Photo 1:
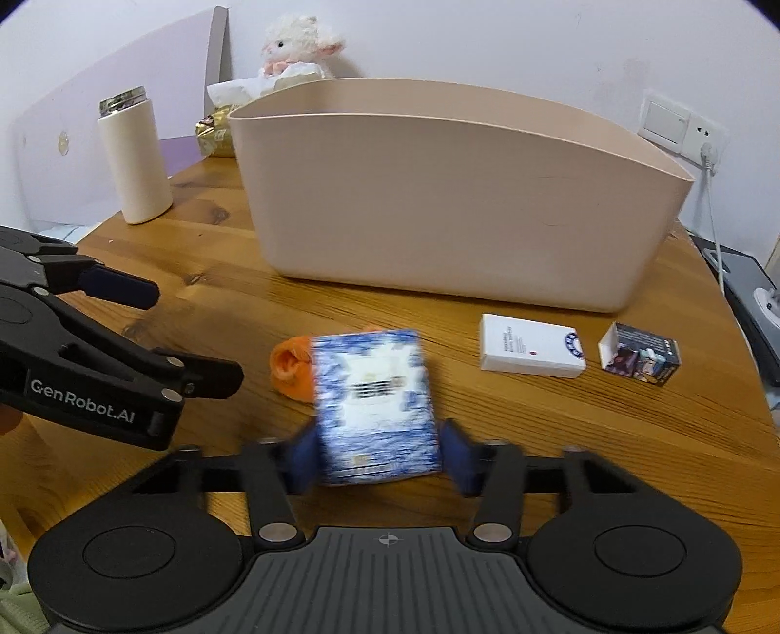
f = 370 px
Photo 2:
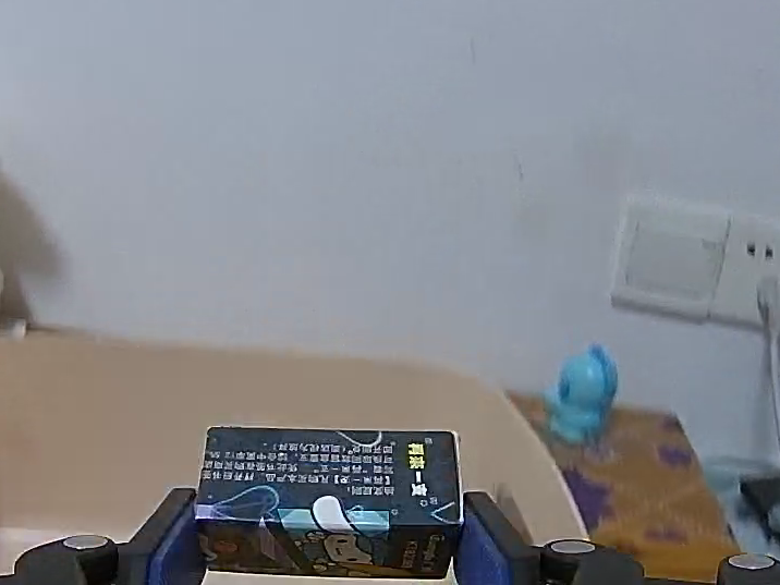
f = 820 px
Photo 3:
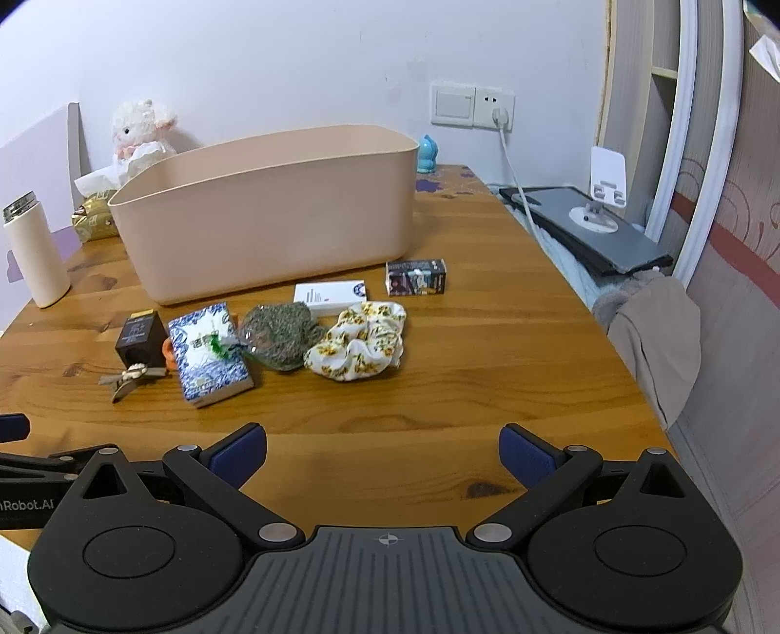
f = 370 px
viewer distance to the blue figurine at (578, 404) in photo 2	56 cm.
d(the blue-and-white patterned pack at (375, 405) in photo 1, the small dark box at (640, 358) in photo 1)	15 cm.
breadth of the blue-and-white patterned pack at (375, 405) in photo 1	4 cm.
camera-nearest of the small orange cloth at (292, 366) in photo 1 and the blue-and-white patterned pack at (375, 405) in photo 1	The blue-and-white patterned pack.
